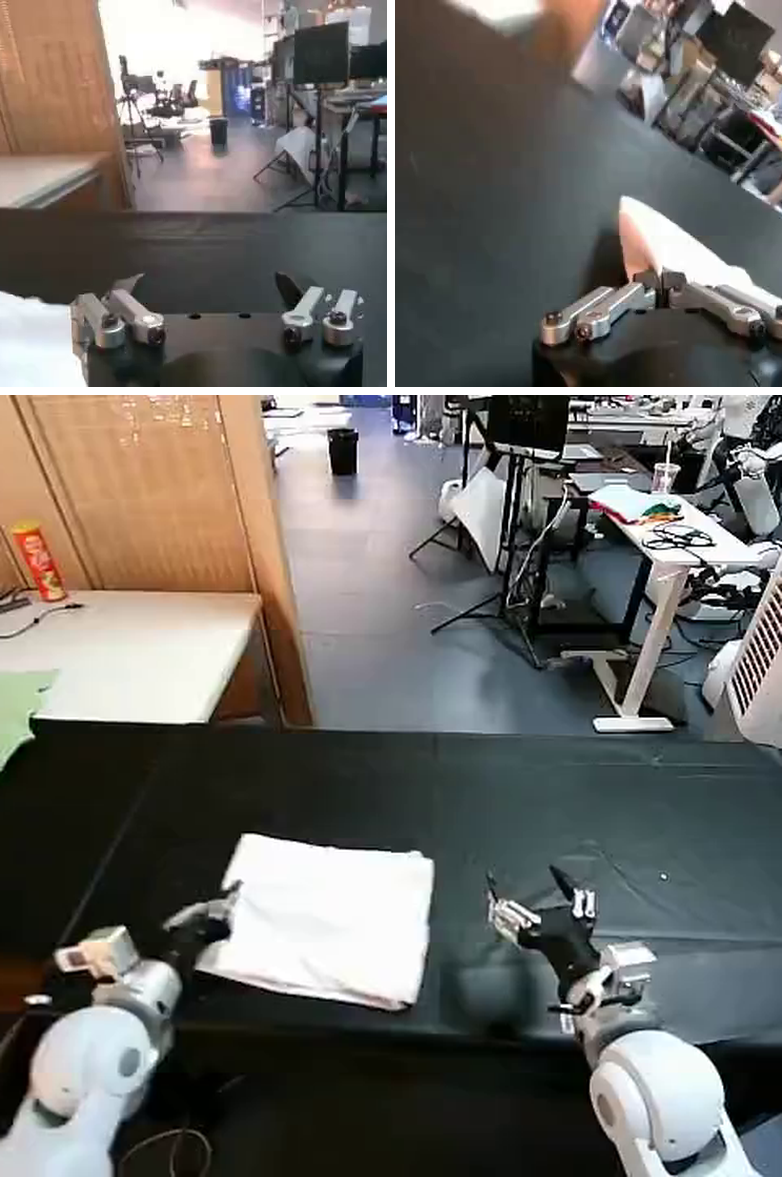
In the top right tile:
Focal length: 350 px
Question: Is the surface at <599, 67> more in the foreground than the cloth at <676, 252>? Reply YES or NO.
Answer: NO

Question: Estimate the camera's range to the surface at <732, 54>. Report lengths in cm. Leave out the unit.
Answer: 208.4

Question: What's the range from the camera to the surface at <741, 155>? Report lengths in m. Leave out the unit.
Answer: 3.988

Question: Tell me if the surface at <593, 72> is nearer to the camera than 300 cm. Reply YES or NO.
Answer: NO

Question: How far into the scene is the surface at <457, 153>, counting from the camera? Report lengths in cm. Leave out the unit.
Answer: 28.4

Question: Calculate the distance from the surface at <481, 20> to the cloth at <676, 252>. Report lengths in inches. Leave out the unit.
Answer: 18.9

